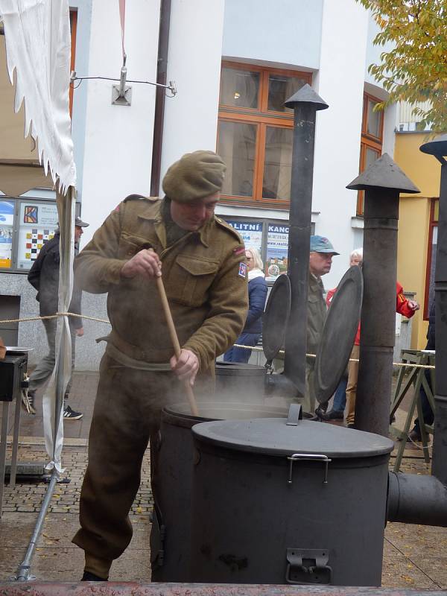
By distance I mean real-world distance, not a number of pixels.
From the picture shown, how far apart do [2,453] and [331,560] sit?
9.13ft

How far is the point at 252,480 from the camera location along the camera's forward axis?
2309 millimetres

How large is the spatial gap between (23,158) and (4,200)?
5.25 meters

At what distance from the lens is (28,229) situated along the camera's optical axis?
1099 cm

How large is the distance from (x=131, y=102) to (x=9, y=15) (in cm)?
907

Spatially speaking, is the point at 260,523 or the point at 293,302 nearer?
the point at 260,523

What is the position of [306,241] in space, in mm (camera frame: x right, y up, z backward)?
(528, 362, -4953)

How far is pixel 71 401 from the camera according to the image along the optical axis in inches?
332

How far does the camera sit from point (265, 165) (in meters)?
12.2

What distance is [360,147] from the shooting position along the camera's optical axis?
1233 centimetres

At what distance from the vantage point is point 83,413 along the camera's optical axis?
7695 millimetres

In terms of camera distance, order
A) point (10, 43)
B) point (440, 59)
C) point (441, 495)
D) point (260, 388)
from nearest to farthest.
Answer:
1. point (10, 43)
2. point (441, 495)
3. point (260, 388)
4. point (440, 59)

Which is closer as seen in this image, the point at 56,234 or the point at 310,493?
the point at 310,493

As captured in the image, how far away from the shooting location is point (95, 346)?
10750 mm

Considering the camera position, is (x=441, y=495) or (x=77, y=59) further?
(x=77, y=59)

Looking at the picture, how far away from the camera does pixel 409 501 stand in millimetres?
2838

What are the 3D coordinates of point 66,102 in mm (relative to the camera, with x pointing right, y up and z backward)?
(-776, 968, -3859)

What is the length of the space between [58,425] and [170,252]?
7.84 feet

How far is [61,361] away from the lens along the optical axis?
17.4ft

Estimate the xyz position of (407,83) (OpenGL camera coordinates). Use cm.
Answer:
(228, 265, -964)

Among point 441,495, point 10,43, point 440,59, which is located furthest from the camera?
point 440,59

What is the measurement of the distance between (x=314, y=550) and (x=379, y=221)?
1.95 m

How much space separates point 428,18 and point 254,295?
3727 mm
